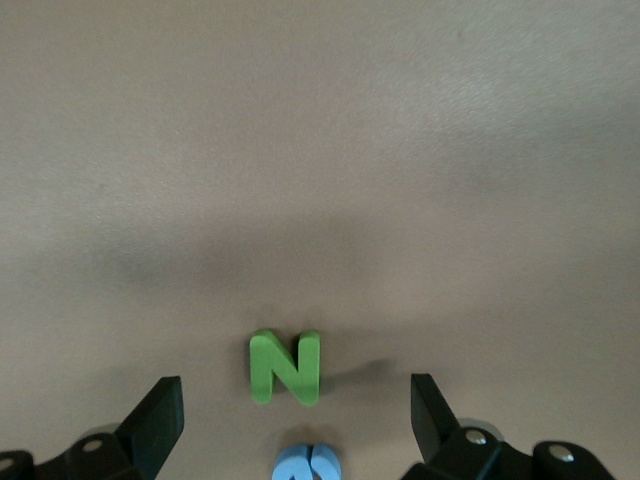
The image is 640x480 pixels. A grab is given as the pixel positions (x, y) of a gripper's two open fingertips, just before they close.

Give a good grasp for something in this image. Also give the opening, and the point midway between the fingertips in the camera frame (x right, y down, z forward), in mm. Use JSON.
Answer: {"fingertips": [[230, 361], [346, 366]], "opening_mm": 52, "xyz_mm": [-15, 54, 172]}

